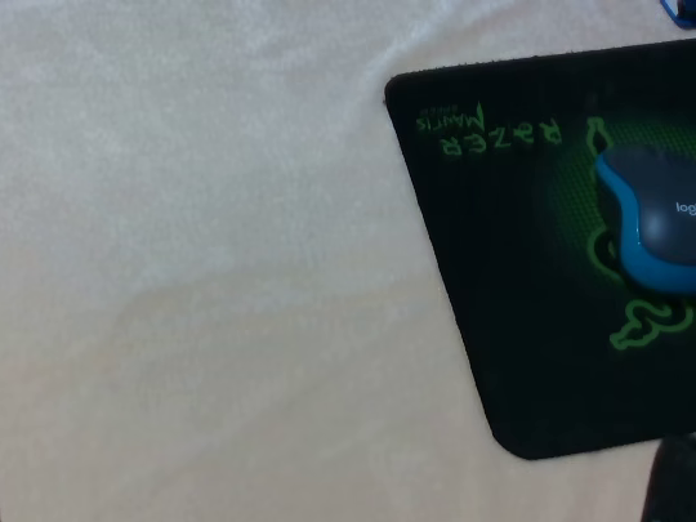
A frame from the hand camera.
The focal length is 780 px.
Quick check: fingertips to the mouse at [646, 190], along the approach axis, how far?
~28.4 centimetres.
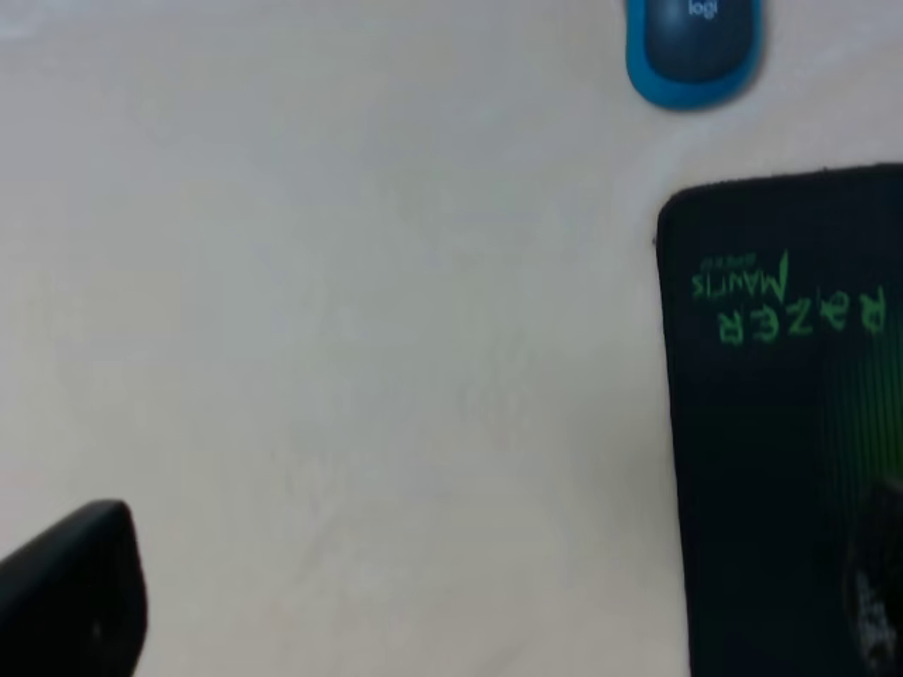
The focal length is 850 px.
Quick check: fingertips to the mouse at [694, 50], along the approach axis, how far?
~25.2 centimetres.
